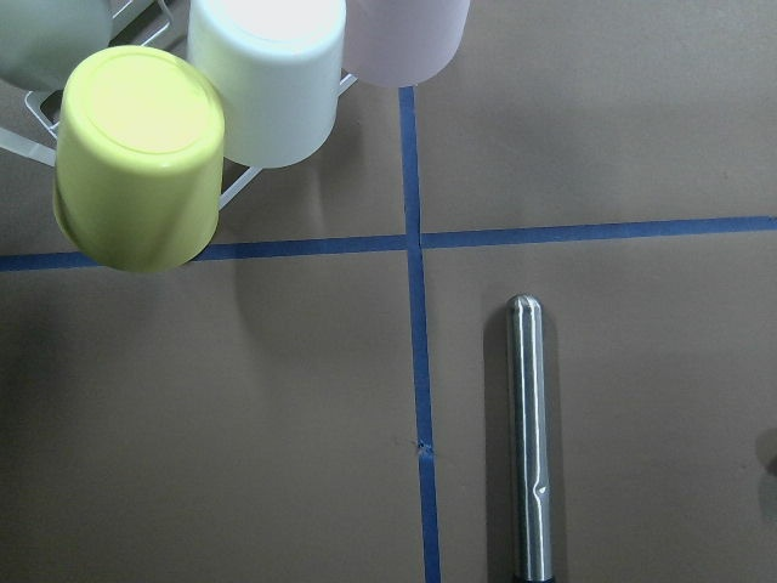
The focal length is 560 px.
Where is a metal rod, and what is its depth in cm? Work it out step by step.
Location: (527, 375)
Edge pixels: (513, 439), (547, 438)
Size in pixels = sqrt((547 - 513)^2 + (439 - 438)^2) = 34 px
Physical size: about 2.1 cm
Distance from the camera = focal length * physical size / size in pixels = 560 * 2.1 / 34 = 34.6 cm
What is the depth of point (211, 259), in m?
0.36
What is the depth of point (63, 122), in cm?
20.6
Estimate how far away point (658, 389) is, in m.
0.36
